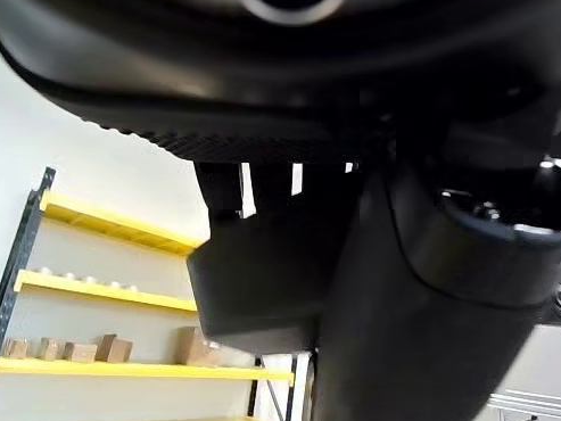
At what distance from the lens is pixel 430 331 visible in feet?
0.21

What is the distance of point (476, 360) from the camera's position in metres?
0.06

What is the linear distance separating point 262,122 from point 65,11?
0.03 metres

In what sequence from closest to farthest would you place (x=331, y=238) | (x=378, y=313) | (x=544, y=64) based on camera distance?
(x=544, y=64) < (x=378, y=313) < (x=331, y=238)

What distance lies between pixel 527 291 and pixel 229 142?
6.2 cm

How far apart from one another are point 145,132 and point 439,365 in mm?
74

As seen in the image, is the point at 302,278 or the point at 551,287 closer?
the point at 551,287

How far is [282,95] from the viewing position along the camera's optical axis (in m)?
0.06

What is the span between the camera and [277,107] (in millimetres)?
59

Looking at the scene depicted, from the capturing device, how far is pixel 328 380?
0.268ft

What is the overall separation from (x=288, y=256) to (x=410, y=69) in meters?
0.06

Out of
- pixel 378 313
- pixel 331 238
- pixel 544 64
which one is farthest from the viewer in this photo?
pixel 331 238

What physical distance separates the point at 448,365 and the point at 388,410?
0.02 metres

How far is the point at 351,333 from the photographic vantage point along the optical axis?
0.245ft

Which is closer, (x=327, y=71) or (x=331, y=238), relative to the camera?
(x=327, y=71)

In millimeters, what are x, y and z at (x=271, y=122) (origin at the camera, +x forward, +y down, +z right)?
(62, -16, -2)

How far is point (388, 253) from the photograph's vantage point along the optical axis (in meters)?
0.07

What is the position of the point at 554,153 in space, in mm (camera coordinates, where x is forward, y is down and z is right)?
(192, -33, 159)

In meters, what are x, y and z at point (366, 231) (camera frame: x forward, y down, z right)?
(0.073, 0.005, 0.018)

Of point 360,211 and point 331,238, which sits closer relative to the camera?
point 360,211

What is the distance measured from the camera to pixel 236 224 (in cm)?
11.3

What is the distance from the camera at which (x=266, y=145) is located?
0.237ft
